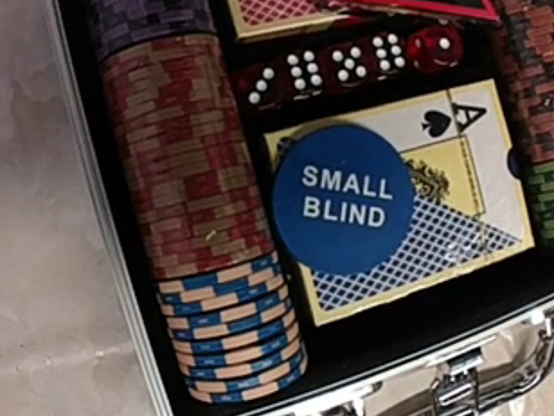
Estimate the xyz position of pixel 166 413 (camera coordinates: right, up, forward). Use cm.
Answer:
(-3.3, -6.2, 18.4)

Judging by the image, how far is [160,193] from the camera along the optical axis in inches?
7.02

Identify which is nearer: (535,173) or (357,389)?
(357,389)

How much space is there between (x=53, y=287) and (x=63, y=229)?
0.020 metres

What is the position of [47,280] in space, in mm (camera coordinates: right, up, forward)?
(-79, -25, 208)

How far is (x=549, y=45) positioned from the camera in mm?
210

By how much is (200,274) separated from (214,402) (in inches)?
1.64

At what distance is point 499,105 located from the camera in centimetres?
22.2

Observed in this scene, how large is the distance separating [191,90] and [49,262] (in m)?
0.081

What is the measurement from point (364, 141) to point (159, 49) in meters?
0.073

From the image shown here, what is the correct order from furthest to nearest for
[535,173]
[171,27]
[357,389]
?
[535,173] → [357,389] → [171,27]

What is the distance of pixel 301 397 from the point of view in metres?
0.193

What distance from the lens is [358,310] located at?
0.683ft

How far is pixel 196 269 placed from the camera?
0.177 metres

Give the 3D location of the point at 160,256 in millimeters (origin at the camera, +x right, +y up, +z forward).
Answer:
(-33, -14, 181)

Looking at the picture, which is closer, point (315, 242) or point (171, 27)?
point (171, 27)

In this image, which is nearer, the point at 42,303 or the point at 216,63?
the point at 216,63

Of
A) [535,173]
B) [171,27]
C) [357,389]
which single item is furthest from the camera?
[535,173]

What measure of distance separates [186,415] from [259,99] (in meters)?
0.103

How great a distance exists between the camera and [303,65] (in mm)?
210

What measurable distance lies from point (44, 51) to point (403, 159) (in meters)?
0.131

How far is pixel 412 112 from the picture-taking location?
0.214m

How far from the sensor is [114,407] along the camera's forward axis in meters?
0.212
